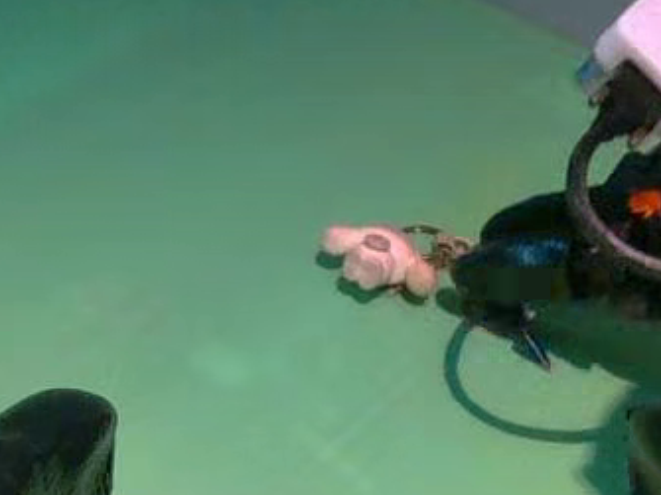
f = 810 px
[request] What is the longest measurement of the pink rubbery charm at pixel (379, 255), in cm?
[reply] 4.9cm
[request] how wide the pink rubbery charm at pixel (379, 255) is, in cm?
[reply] 2.9cm
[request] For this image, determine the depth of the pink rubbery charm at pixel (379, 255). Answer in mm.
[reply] 349mm
